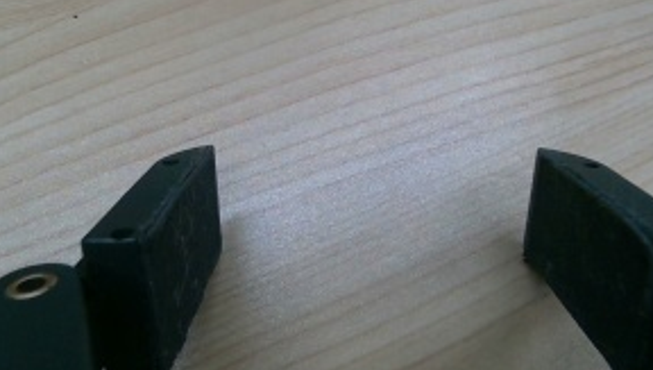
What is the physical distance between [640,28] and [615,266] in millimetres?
101

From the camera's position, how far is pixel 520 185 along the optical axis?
11.3cm

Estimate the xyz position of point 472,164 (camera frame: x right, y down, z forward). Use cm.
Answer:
(3.4, -0.5, 11.6)

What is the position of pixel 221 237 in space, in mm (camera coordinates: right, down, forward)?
(-22, 11, 105)

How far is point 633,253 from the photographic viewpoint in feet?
0.208

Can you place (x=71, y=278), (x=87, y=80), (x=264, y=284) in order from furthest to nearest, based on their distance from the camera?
(x=87, y=80) > (x=264, y=284) > (x=71, y=278)

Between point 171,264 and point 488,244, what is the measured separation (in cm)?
6.8

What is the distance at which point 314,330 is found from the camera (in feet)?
0.326

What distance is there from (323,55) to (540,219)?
0.230 feet

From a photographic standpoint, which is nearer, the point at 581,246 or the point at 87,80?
the point at 581,246

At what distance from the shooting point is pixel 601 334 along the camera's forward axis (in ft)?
0.232

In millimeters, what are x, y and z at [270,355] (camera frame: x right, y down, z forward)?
(-11, 33, 97)

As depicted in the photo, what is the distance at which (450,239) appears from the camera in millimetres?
108

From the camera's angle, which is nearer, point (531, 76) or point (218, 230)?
point (218, 230)

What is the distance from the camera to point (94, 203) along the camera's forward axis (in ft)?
0.365

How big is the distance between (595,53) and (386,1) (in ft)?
0.194

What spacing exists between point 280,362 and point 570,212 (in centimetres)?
5.9

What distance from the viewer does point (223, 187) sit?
113 millimetres

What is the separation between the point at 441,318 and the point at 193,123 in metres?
0.073

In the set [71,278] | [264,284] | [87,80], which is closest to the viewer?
[71,278]

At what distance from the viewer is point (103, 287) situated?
0.063 m

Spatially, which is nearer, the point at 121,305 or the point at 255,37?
the point at 121,305

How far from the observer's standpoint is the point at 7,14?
137 millimetres
